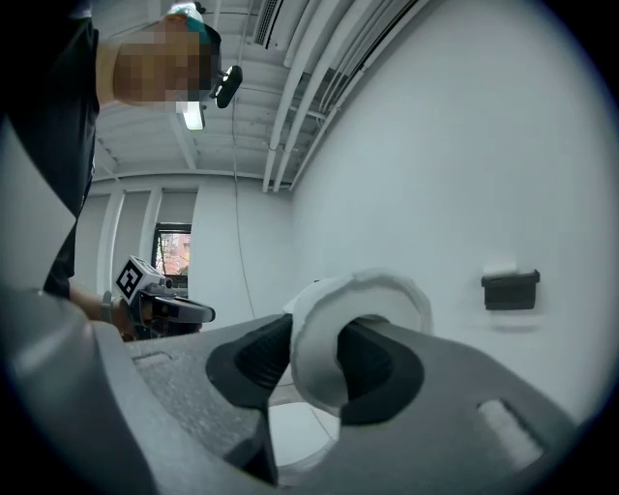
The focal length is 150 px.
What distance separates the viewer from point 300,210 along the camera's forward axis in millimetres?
2153

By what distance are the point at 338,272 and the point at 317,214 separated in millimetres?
722

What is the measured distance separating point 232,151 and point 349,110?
1.846 meters

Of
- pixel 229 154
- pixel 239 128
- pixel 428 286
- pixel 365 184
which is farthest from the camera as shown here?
pixel 229 154

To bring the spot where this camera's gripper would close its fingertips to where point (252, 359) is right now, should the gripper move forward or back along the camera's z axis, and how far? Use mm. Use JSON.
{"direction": "back", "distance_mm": 43}

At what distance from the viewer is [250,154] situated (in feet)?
6.678

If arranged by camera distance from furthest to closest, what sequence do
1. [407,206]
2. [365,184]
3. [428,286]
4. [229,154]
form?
[229,154]
[365,184]
[407,206]
[428,286]

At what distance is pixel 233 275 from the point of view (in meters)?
2.008

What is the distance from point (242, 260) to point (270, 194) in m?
1.257

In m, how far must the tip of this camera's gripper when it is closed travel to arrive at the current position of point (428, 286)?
0.663

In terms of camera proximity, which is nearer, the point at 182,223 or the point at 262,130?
the point at 262,130

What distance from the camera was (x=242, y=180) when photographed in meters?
2.404

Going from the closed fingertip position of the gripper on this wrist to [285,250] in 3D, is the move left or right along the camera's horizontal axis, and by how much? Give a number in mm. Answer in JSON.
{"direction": "left", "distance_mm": 407}

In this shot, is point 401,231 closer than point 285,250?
Yes

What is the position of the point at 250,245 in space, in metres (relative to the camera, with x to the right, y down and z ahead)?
(-0.960, 0.004, 2.198)

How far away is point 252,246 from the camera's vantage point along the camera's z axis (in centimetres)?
221.0

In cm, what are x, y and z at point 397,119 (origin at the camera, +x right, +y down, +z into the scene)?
(49.7, -72.7, 61.8)

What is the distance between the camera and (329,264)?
132.3 cm

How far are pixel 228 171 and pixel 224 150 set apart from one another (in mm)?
372

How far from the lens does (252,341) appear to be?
2.61 inches

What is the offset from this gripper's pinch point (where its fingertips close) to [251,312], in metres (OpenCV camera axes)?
(-0.864, 0.948, 1.850)

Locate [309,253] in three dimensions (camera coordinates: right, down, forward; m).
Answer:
(-0.014, 0.107, 1.747)

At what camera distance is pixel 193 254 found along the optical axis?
1.864 m

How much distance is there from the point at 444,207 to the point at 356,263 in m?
0.632

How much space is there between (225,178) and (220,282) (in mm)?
1821

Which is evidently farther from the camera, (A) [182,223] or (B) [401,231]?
(A) [182,223]

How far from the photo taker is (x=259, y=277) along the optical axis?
2.126 meters
